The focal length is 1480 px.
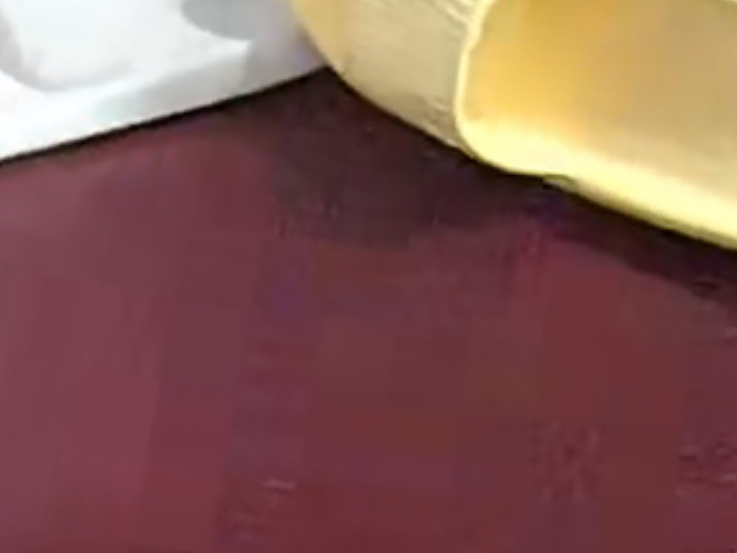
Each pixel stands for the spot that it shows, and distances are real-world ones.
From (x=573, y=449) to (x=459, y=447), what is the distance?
4.5 centimetres

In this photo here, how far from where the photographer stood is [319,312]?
59.2cm

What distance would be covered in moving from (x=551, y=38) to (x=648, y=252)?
0.311ft

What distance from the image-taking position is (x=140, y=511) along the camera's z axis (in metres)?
0.585

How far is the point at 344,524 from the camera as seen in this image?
589 millimetres

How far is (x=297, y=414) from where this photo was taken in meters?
0.592

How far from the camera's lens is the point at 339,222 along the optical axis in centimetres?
58.8

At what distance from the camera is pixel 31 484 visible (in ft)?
1.910

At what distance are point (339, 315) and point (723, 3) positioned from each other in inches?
7.80

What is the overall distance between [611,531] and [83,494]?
20.3 centimetres

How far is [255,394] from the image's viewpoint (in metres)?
0.593

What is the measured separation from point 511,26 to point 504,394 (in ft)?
0.487

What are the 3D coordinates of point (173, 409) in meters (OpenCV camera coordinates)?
(-0.075, 0.052, 0.592)

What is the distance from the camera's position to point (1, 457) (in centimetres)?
58.1

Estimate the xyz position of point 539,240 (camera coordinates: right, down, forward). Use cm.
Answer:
(6.6, -1.4, 57.2)

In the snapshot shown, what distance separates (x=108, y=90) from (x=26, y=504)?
0.159 metres

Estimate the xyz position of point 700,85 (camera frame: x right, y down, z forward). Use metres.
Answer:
(0.115, -0.066, 0.501)

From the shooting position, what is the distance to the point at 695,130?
1.667 feet
